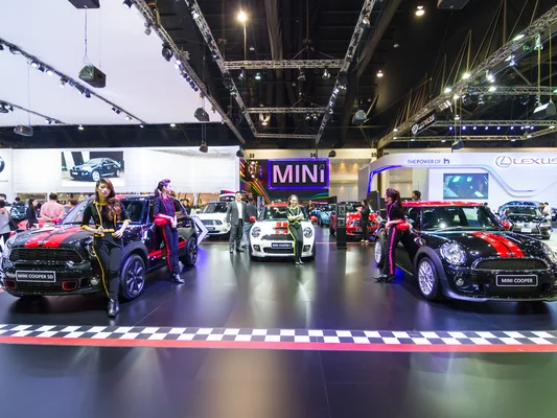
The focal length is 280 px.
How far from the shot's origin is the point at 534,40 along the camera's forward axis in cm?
694

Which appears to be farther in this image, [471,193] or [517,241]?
[471,193]

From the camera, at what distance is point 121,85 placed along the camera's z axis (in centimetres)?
1005

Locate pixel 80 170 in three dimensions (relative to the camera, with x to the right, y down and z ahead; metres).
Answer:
(-12.16, -2.35, 17.54)

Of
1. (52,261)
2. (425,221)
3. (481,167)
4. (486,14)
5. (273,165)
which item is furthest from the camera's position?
(273,165)

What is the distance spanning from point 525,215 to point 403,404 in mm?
11446

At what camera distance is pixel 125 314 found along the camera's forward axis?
3459mm

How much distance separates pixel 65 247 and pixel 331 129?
17783 millimetres

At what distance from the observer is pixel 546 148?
68.3 feet

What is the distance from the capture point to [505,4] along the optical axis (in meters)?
7.25

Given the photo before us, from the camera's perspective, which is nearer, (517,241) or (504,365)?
(504,365)

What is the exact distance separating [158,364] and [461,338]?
285 cm

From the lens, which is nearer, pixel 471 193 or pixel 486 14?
pixel 486 14

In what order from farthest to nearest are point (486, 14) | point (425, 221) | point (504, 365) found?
point (486, 14) → point (425, 221) → point (504, 365)

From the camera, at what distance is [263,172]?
780 inches

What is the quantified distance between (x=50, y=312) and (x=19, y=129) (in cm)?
1276

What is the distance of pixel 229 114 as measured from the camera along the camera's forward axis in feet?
44.9

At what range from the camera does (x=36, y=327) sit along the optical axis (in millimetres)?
3081

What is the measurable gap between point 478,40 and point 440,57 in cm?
215

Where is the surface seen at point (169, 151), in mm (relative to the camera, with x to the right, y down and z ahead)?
(-6800, -3630, 17809)

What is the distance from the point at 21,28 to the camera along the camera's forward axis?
21.6 ft

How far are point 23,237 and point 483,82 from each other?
39.7 feet

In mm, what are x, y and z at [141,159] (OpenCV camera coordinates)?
(-8355, -3030, 17375)
